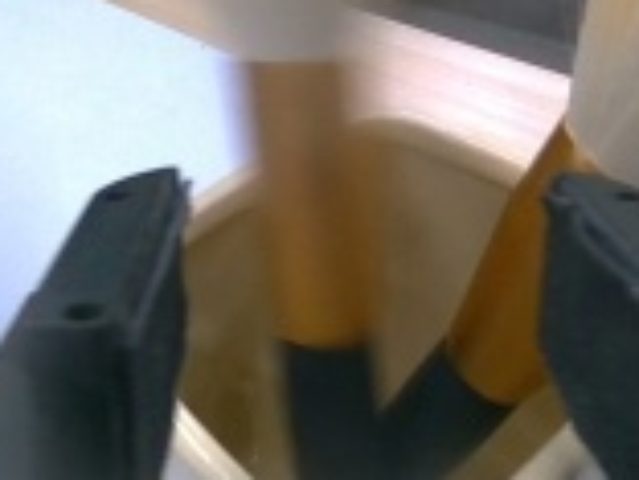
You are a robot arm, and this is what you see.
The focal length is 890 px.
Query: In this image, which is closer: the spot at (485, 26) or the spot at (432, 96)? Tell me briefly.
Result: It looks like the spot at (432, 96) is nearer.
Query: So how far away from us is the spot at (153, 137) in this picture? Tell me briefly.
Result: It's roughly 37.5 centimeters from the lens.
Query: From the camera's point of view, is the spot at (382, 100) more than 19 centimeters away? True or false?
Result: true
Query: In terms of distance from the camera, does the spot at (456, 178) exceed the spot at (550, 170)? True or false?
Result: true
Query: Looking at this photo, what's the depth of the spot at (190, 125)? Tell me briefly.
Result: Around 37.9 centimeters.
Query: The spot at (382, 100) from the spot at (485, 26), distance? Tell me briefly.
Result: Close to 142.3 centimeters.
Query: Can you estimate how far the spot at (550, 170) is from the spot at (456, 178)? Tell me briefly.
Result: Around 4.9 centimeters, point to point.
